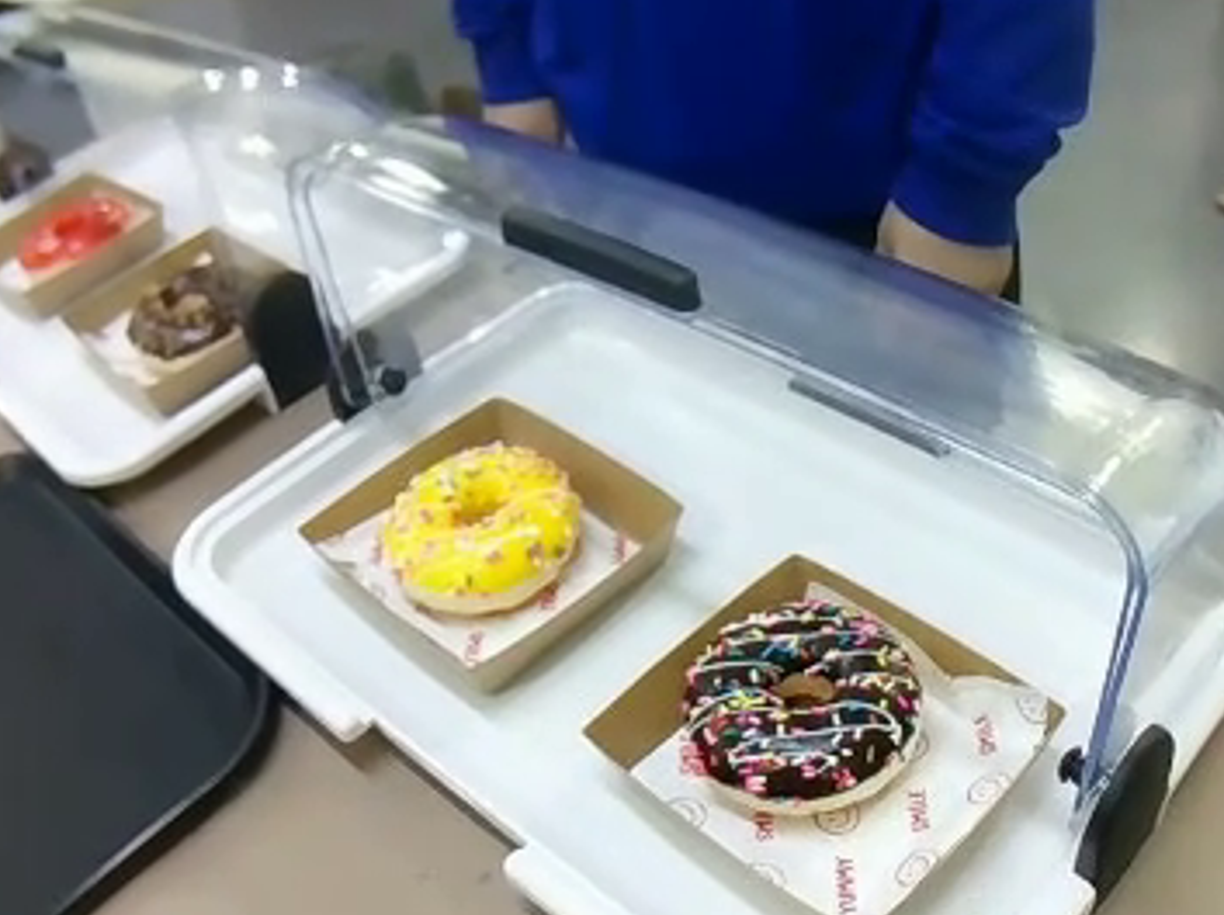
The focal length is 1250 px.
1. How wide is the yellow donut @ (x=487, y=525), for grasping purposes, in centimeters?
Roughly 9 cm.
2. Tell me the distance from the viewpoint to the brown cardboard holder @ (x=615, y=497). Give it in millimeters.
Estimated at 594 mm.
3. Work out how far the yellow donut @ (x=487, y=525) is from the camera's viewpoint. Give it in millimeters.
I'd estimate 566 mm.
